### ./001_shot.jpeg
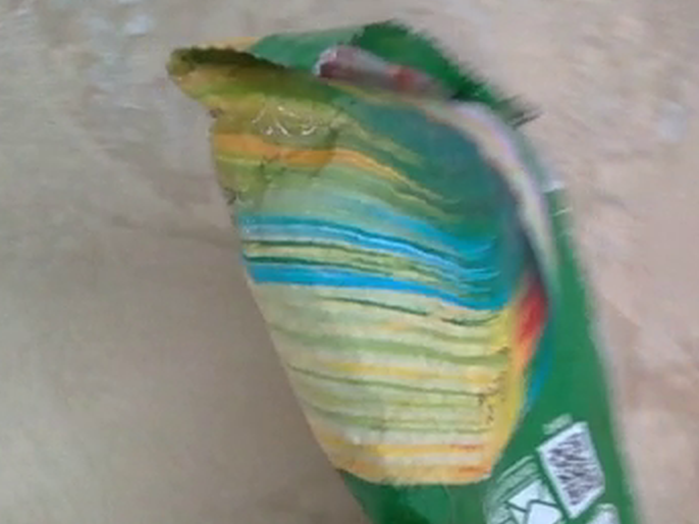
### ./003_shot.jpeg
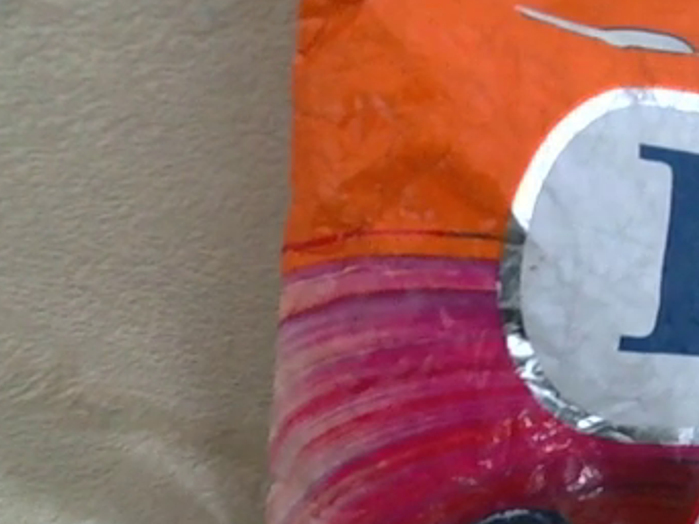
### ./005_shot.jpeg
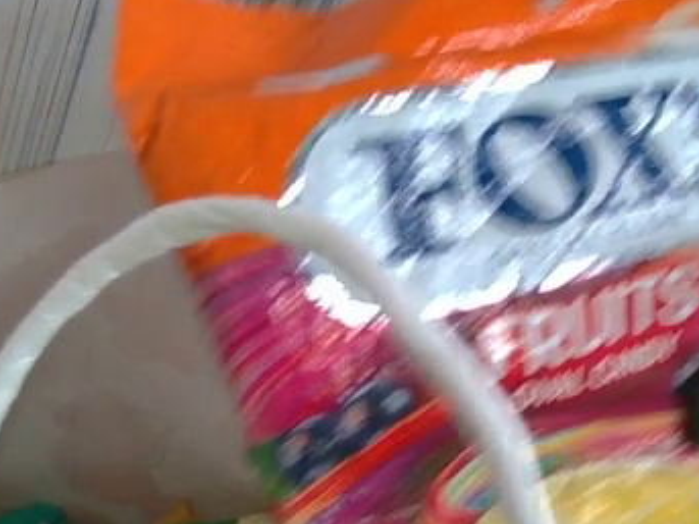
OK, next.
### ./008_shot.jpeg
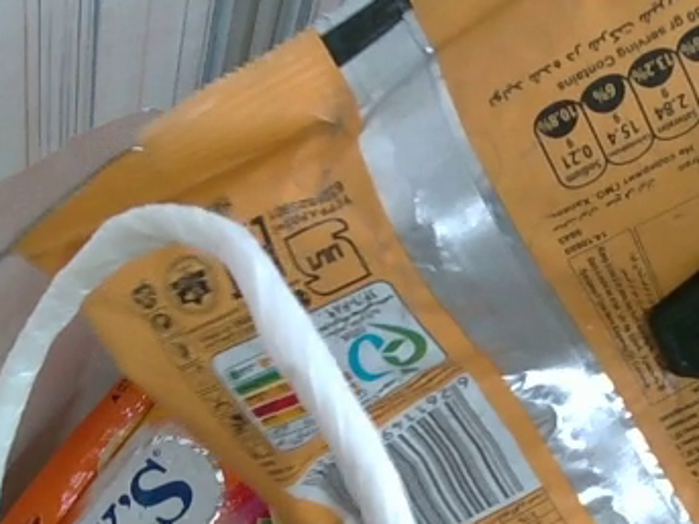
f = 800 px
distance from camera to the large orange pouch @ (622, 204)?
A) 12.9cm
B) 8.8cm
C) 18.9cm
A
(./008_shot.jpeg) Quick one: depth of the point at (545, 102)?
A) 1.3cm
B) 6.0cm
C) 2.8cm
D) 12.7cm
D
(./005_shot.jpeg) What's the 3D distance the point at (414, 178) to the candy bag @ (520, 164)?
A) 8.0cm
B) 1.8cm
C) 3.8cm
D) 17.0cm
B
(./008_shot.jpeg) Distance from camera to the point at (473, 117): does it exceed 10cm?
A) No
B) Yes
B
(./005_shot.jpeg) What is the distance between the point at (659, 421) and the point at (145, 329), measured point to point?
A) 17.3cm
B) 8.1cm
A
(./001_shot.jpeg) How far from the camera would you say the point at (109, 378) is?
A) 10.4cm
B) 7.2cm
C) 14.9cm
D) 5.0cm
C
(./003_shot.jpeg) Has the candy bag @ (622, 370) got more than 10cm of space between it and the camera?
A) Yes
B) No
B
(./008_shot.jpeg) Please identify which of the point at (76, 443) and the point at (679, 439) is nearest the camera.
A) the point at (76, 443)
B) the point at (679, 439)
B
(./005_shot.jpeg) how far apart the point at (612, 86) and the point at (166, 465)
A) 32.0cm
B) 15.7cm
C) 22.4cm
C
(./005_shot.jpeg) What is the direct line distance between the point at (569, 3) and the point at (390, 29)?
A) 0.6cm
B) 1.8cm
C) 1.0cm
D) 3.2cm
D
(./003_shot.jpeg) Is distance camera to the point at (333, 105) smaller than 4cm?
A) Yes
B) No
B
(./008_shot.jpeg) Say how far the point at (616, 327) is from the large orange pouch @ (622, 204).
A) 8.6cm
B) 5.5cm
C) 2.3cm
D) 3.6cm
C
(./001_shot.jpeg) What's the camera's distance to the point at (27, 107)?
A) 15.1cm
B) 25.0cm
A
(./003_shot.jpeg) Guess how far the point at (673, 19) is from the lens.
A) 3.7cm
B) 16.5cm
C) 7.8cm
C
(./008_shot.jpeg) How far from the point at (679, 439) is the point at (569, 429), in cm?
2.2cm
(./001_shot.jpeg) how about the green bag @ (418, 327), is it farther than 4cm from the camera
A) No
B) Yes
B
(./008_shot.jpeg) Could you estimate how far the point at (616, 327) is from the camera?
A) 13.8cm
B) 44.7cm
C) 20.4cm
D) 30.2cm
A
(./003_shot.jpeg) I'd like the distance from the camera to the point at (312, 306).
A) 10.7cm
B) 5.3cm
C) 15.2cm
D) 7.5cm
D
